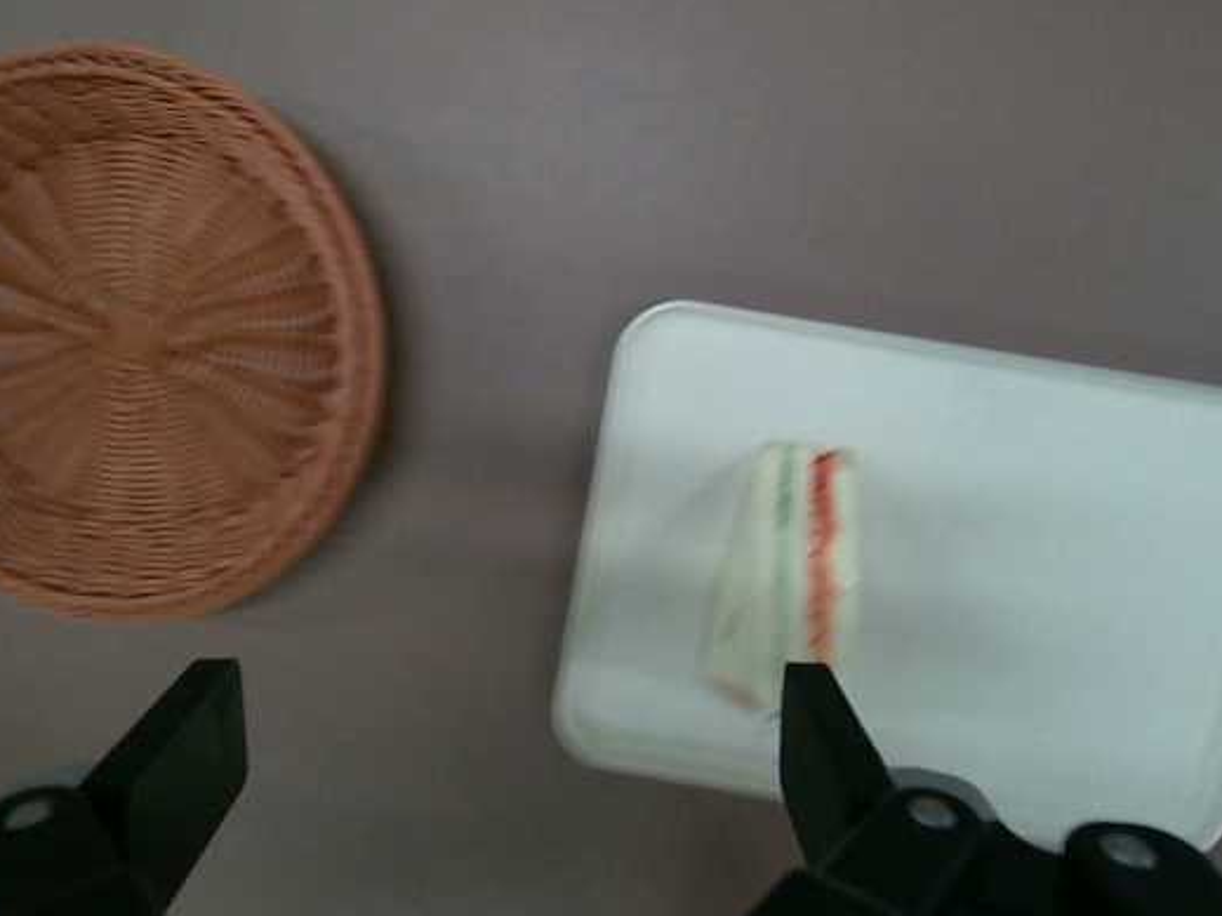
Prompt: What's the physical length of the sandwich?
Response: It's about 154mm long.

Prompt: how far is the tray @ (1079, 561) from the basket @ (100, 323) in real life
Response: Around 554mm, point to point.

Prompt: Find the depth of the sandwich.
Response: The camera is 468mm from the sandwich.

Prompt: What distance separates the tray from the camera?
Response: 497mm from the camera.

